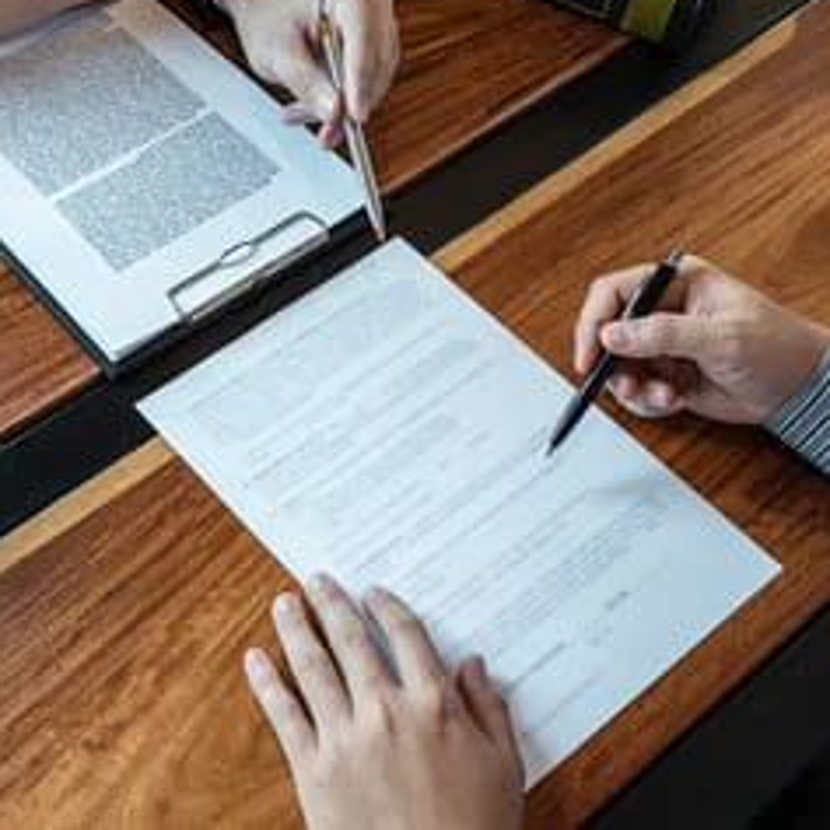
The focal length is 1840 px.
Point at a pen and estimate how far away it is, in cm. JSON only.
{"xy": [351, 124], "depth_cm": 95.3}
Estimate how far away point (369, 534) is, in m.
0.831
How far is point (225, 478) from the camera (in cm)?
85.3
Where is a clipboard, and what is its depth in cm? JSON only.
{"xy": [106, 232], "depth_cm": 93.4}
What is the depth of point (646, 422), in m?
0.874
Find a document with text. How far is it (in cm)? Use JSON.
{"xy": [464, 492], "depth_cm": 84.4}
